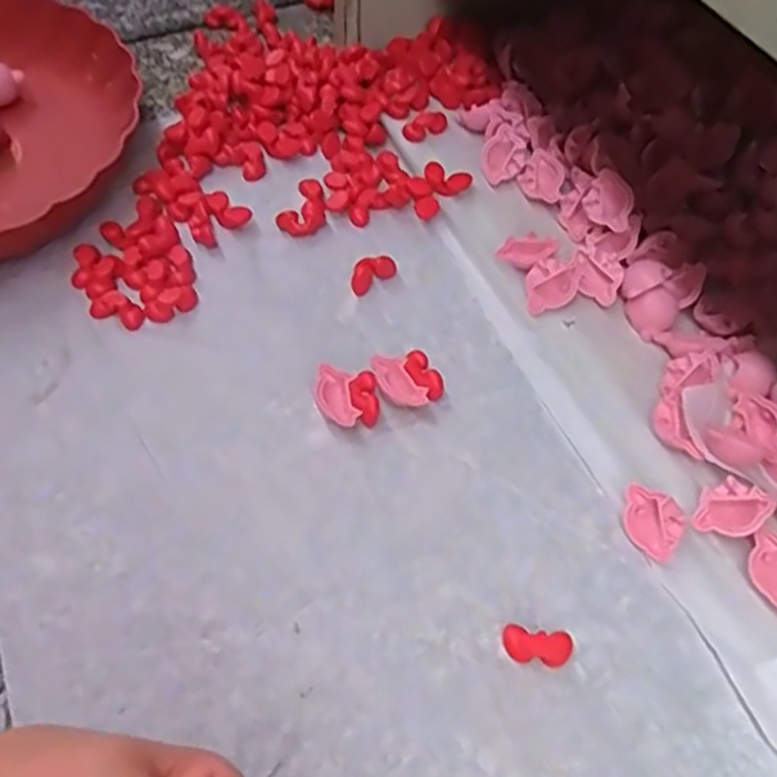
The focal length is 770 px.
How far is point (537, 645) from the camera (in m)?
0.351
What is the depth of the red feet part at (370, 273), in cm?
47.1
